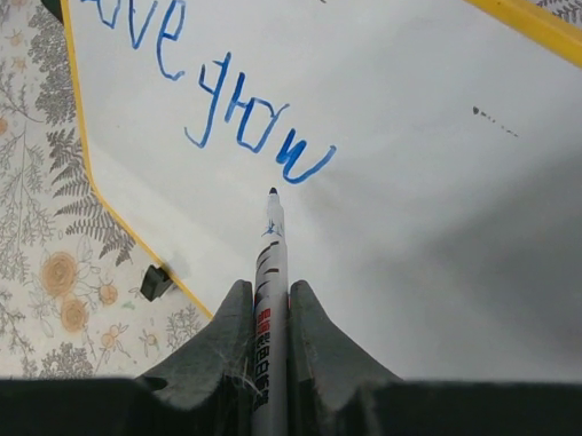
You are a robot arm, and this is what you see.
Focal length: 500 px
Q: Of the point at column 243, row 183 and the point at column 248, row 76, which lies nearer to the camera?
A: the point at column 248, row 76
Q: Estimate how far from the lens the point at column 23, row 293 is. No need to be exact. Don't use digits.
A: four hundred forty-three millimetres
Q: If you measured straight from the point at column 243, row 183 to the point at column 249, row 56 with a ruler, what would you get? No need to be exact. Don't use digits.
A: sixty-eight millimetres
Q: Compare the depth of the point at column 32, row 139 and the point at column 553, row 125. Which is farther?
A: the point at column 32, row 139
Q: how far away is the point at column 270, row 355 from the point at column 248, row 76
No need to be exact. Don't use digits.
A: one hundred thirty-three millimetres
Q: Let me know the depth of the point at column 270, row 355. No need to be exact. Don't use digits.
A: one hundred six millimetres
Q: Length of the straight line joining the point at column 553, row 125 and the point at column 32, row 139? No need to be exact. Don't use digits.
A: four hundred seventy-one millimetres
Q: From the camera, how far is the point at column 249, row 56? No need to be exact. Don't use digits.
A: one hundred ninety-nine millimetres
